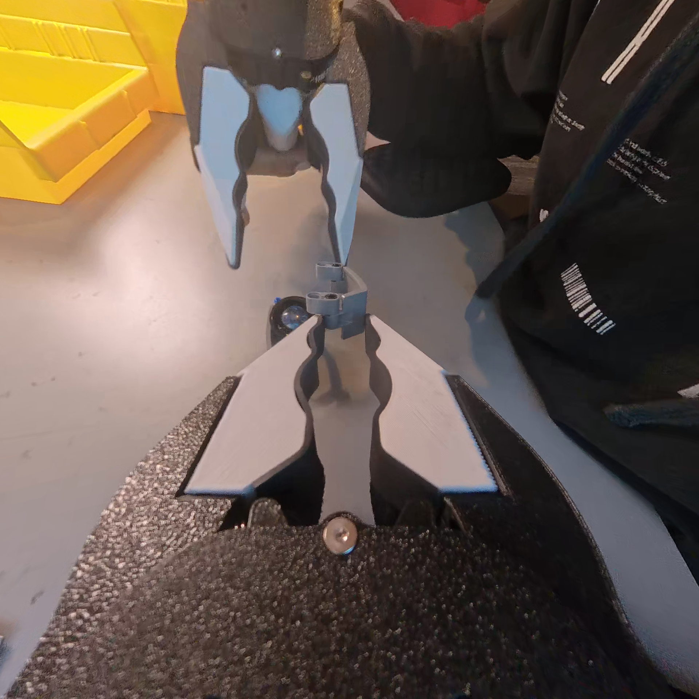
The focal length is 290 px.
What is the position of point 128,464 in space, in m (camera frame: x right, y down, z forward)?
(-0.121, 0.063, 0.161)

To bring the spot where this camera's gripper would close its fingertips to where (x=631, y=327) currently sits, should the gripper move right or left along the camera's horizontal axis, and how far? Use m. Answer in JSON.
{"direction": "right", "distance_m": 0.144}

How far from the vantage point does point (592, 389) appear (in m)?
0.173

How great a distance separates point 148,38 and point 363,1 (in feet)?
0.844

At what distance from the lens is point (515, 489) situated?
0.064 m

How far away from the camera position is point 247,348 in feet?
0.679

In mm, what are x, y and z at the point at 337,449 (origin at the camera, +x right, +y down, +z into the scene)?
(-7, 60, 175)

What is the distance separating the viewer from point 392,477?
0.072 m

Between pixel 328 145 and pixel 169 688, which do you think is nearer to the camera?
pixel 169 688

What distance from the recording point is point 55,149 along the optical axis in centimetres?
24.2

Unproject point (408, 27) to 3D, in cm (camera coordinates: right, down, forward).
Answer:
(5.1, -28.0, 25.5)

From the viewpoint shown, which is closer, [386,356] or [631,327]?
[386,356]

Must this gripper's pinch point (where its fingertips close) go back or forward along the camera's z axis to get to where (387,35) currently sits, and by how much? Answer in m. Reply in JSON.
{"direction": "forward", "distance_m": 0.091}

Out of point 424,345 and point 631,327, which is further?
point 424,345

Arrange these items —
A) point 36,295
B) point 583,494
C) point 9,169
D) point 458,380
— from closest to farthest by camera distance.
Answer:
point 458,380 → point 583,494 → point 36,295 → point 9,169

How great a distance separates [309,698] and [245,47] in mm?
239

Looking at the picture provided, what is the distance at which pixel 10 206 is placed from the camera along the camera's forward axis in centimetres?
26.5

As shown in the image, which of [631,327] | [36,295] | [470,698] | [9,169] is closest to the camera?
[470,698]

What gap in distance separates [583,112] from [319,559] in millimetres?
270

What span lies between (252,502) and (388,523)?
0.384 ft

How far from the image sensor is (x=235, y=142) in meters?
0.161

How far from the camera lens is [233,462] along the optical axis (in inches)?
2.70

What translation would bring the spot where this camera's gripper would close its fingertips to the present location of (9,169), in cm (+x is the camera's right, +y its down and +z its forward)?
(-28.0, -13.4, 8.9)

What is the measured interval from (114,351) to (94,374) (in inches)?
0.73

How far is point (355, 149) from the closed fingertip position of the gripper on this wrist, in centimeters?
10.5

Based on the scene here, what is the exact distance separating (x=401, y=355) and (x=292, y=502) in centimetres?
10.6

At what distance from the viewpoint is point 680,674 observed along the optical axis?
0.133 metres
